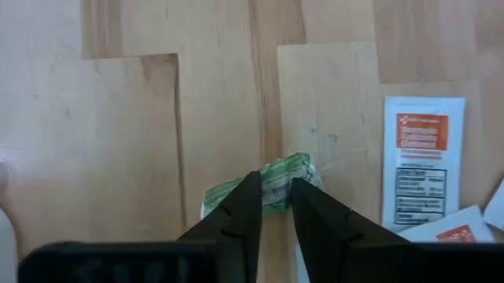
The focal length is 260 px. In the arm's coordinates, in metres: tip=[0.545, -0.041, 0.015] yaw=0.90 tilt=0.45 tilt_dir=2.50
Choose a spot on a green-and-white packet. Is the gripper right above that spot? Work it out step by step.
Green-and-white packet: pixel (293, 167)
Going straight down, the gripper lands at: (277, 187)
Offset right in the image ≈ 0.005 m
Offset up in the image ≈ 0.008 m
Image right, in the arm's axes = (cos(yaw), sin(yaw)) = (cos(0.90), sin(0.90)) = (0.622, 0.783)
Image up, in the arm's axes = (-sin(yaw), cos(yaw)) = (-0.783, 0.622)
Move = offset right × image right + offset up × image up = 0.005 × (0.622, 0.783) + 0.008 × (-0.783, 0.622) = (-0.003, 0.009) m
New position = tip + move = (0.545, -0.041) + (-0.003, 0.009) = (0.542, -0.032) m
Length of the move = √((-0.003)² + 0.009²) = 0.009 m
Lined up (within 0.02 m)? 0.009 < 0.02, so yes
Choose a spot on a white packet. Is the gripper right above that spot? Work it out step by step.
White packet: pixel (424, 119)
Going straight down, the gripper lands at: (277, 187)
Offset right in the image ≈ 0.056 m
Offset up in the image ≈ 0.026 m
Image right, in the arm's axes = (cos(yaw), sin(yaw)) = (cos(0.90), sin(0.90)) = (0.622, 0.783)
Image up, in the arm's axes = (-sin(yaw), cos(yaw)) = (-0.783, 0.622)
Move = offset right × image right + offset up × image up = 0.056 × (0.622, 0.783) + 0.026 × (-0.783, 0.622) = (0.014, 0.060) m
New position = tip + move = (0.545, -0.041) + (0.014, 0.060) = (0.559, 0.019) m
Length of the move = √(0.014² + 0.060²) = 0.062 m
Lined up (within 0.02 m)? 0.062 ≥ 0.02, so no
